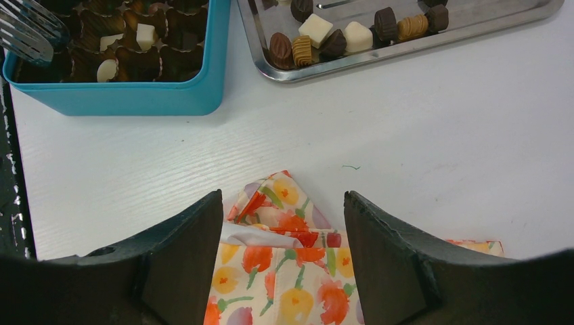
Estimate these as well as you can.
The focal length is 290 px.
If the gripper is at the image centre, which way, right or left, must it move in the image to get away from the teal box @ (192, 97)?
Right.

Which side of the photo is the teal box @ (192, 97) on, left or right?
Left.

